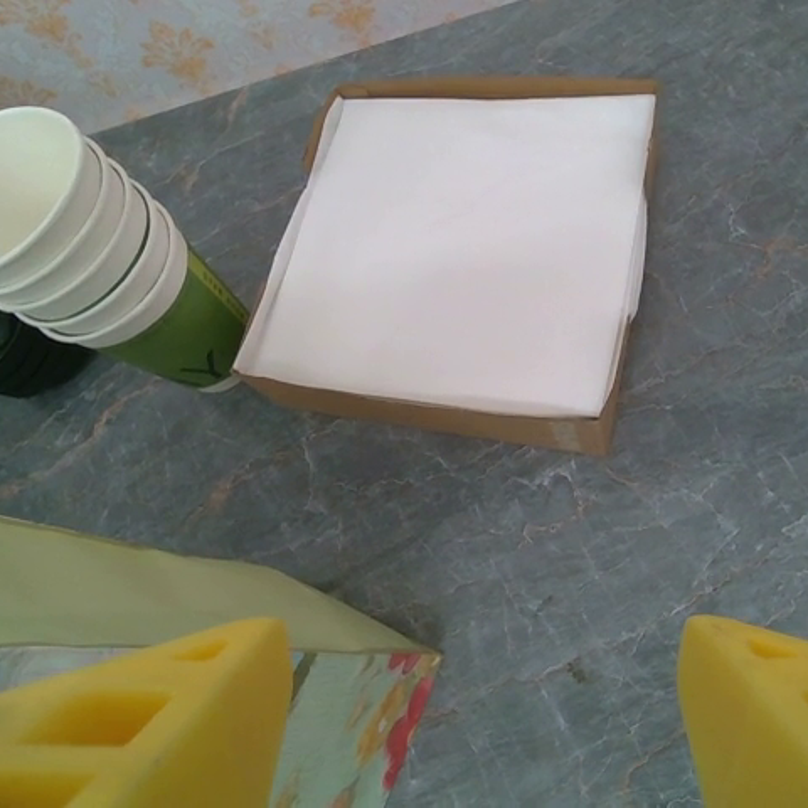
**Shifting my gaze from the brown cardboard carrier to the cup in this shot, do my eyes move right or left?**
left

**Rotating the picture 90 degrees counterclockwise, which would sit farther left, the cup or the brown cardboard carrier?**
the cup

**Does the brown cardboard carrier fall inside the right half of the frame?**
yes

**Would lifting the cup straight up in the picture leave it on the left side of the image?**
yes

